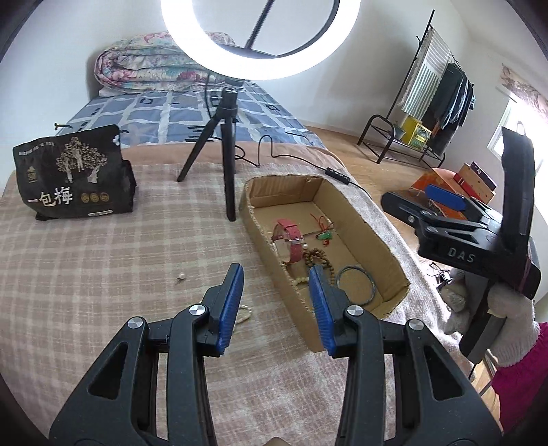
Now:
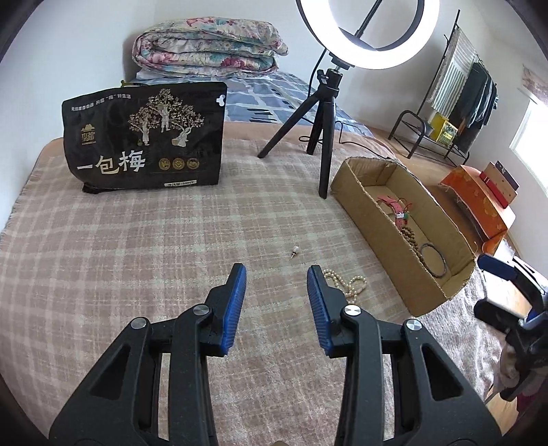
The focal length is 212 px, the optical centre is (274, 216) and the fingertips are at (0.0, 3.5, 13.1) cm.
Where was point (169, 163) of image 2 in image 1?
[88, 197]
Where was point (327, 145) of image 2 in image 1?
[228, 167]
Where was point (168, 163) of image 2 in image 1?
[87, 197]
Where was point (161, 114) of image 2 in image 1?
[76, 157]
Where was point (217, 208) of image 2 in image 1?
[124, 236]
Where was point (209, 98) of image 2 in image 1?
[107, 140]
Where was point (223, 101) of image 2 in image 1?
[118, 141]
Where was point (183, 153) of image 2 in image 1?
[96, 188]
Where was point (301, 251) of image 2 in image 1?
[188, 278]
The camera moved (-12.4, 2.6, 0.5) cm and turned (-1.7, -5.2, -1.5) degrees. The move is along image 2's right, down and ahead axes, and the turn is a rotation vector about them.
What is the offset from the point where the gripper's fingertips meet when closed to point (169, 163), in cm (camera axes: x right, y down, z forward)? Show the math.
Same point in image 1: (88, 197)
Lens distortion: too large to triangulate
Estimated depth ≈ 24.5 cm
Right of the camera ≈ -13.8 cm
Down from the camera ≈ -6.9 cm
Offset = (right, down, depth) − fingertips = (-13.8, -6.9, 24.5) − (0.0, 3.5, 13.1) = (-13.8, -10.4, 11.4) cm
If I closed now, would that point be between the fingertips? no
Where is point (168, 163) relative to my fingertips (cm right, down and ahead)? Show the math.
Same point in image 1: (87, 197)
Lens distortion: too large to triangulate
Estimated depth ≈ 24.5 cm
Right of the camera ≈ -13.8 cm
Down from the camera ≈ -6.9 cm
Offset = (right, down, depth) − fingertips = (-13.8, -6.9, 24.5) − (0.0, 3.5, 13.1) = (-13.8, -10.4, 11.4) cm
If I closed now, would that point be between the fingertips? no
